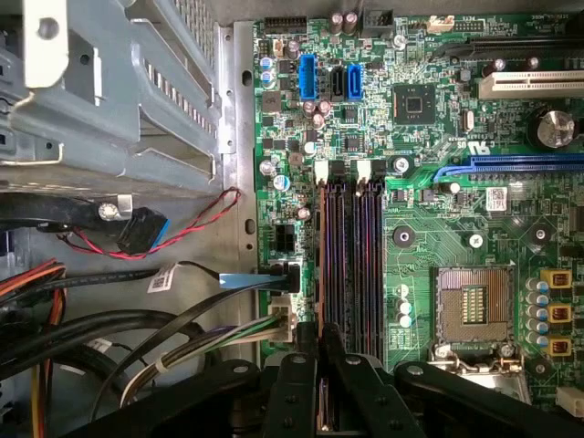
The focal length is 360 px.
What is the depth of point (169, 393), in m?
0.091
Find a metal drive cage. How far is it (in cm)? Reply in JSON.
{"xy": [118, 100], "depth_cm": 8.1}
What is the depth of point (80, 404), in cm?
21.3
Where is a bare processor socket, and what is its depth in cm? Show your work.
Location: (465, 306)
Endpoints: (436, 304), (511, 304)
Span in pixels = 511 - 436 = 75 px
True span ≈ 4.1 cm
Distance from the camera = focal length · true span / span in pixels = 360 · 4.1 / 75 = 19.7 cm
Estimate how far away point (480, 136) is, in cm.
19.6
